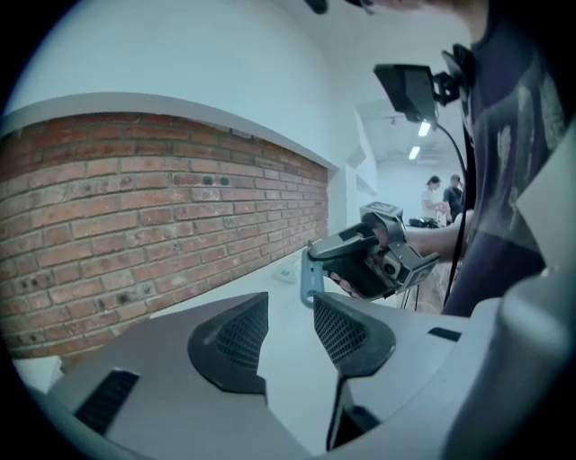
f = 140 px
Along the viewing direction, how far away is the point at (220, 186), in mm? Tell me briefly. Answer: The depth of the point at (220, 186) is 496 mm.
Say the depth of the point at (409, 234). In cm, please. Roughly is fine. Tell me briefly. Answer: The point at (409, 234) has a depth from the camera of 17 cm.
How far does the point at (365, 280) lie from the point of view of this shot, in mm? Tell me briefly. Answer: Relative to the camera, the point at (365, 280) sits at a depth of 182 mm.
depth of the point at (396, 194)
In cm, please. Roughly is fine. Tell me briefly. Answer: The depth of the point at (396, 194) is 431 cm.
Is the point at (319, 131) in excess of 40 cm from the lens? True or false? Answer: True
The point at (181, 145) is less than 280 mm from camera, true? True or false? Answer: False
